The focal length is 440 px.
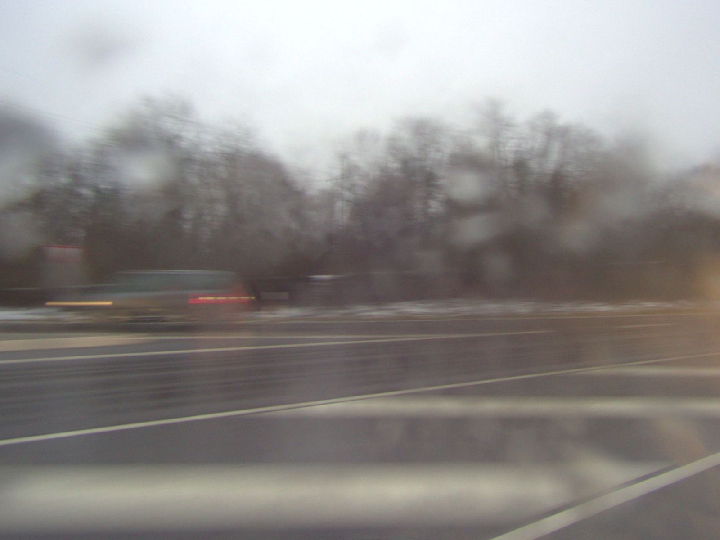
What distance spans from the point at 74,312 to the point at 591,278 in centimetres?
2684

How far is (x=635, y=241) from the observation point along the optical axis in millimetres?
26246

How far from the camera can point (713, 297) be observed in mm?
26353

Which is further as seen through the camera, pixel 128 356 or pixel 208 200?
pixel 208 200

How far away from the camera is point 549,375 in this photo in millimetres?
6719

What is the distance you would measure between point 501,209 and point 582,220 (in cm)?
616

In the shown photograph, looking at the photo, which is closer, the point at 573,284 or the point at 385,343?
the point at 385,343

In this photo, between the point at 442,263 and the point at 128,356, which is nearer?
the point at 128,356

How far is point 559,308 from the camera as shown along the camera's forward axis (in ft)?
71.9

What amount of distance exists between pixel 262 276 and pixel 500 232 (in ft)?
40.9

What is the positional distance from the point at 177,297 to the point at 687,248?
30.0 m

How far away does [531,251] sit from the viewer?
79.3ft

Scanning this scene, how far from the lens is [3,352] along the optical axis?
8.07 metres

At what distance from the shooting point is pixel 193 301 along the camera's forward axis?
12935mm

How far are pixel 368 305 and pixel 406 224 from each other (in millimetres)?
4778

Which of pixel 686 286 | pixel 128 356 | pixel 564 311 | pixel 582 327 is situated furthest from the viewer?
pixel 686 286

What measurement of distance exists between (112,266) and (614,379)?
21598mm

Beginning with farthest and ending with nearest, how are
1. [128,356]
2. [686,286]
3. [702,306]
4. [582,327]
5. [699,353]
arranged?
[686,286] > [582,327] > [702,306] > [699,353] > [128,356]

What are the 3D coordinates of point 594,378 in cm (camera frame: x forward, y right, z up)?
(674, 365, -162)

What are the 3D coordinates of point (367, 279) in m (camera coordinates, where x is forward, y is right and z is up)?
(22.68, 0.39, -0.48)

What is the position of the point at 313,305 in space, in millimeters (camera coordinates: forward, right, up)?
(20481, -2140, -1570)

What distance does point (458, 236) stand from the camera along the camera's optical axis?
2333 centimetres

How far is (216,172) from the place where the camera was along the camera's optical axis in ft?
70.2
